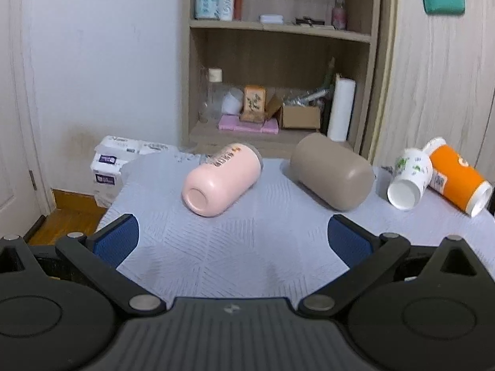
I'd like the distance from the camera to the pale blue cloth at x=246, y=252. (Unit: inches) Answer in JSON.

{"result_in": 11.8}

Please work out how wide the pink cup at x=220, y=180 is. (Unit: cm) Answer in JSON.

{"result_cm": 6.2}

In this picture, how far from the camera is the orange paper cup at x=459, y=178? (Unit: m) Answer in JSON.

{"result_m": 0.366}

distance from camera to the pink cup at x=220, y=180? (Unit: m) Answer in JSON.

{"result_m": 0.340}

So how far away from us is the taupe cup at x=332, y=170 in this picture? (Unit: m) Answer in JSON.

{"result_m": 0.362}

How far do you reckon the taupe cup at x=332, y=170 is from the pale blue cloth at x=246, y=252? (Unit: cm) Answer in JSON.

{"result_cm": 15.2}

